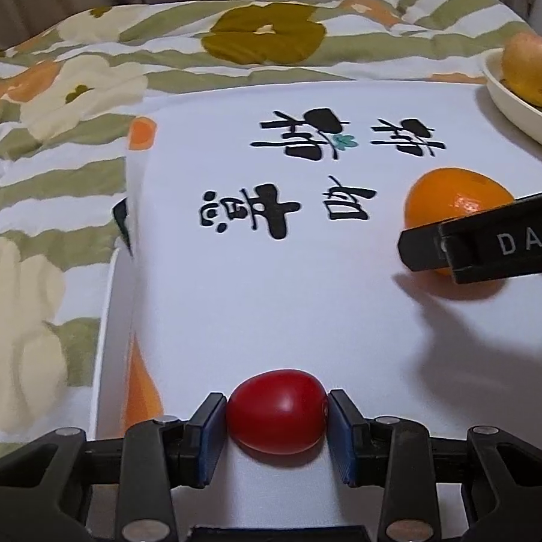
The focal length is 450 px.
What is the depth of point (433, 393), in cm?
17.3
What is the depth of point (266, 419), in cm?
14.0
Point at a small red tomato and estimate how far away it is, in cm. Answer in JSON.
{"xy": [278, 409], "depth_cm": 14.1}
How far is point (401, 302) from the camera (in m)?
0.202
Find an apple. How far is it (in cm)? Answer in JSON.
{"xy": [539, 67], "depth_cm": 28.3}
